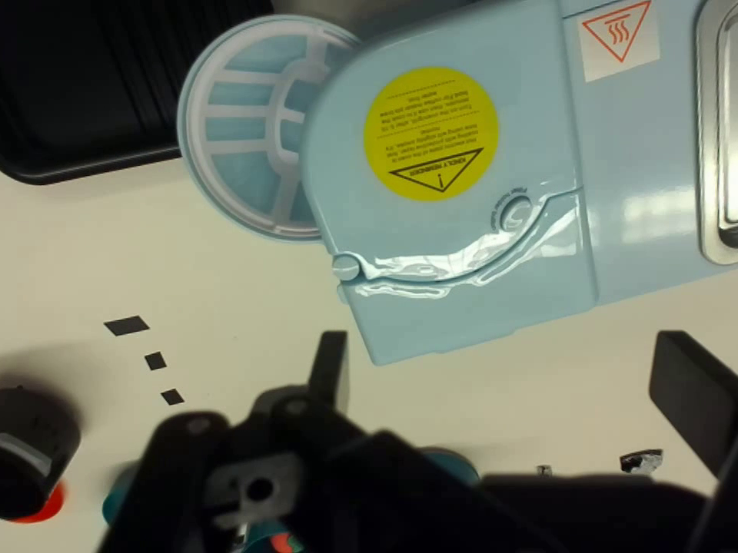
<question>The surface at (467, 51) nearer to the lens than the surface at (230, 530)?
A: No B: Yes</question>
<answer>A: No</answer>
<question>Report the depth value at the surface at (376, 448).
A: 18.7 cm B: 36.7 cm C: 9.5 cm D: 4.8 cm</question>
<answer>C: 9.5 cm</answer>
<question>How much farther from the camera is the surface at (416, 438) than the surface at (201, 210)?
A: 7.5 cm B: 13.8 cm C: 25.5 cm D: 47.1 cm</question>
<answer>B: 13.8 cm</answer>
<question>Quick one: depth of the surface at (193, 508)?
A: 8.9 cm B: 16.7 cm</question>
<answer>A: 8.9 cm</answer>
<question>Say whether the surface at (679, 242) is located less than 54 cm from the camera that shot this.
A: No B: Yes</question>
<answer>B: Yes</answer>
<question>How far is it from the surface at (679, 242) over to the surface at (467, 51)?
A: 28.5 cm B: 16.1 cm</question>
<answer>B: 16.1 cm</answer>
